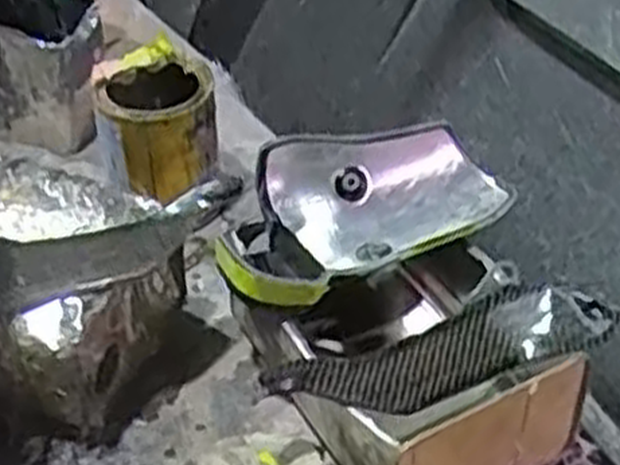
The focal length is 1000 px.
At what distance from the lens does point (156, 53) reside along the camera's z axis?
0.88 metres

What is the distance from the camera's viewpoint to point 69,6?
3.207 feet

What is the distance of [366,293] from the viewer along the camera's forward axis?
84.8 cm

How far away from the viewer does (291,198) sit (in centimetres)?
74.5

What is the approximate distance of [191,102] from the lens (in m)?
0.84

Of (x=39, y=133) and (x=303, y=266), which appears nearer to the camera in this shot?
(x=303, y=266)

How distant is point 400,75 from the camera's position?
1.65 meters

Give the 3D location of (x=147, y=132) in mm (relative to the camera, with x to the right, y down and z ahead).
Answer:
(-139, -85, 853)

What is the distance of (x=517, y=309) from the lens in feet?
2.24

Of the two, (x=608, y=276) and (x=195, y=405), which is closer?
(x=195, y=405)

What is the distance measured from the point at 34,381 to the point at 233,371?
0.530ft

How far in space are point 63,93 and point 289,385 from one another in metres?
0.47

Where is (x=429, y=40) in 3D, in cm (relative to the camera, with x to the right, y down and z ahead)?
(19.2, -30.8, 160.3)

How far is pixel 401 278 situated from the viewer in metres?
0.88

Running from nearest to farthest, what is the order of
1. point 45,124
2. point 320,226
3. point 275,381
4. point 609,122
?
point 275,381, point 320,226, point 45,124, point 609,122

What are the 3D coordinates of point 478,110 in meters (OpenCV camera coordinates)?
(0.265, -0.192, 1.573)

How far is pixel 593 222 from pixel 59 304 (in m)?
0.96

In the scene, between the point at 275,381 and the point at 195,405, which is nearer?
the point at 275,381

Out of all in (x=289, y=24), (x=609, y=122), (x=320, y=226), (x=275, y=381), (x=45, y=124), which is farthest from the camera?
(x=289, y=24)

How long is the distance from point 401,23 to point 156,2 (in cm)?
85.1

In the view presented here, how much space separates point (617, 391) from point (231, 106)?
717 millimetres

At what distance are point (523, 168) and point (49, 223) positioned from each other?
0.93 metres

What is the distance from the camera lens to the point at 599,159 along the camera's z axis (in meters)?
1.44
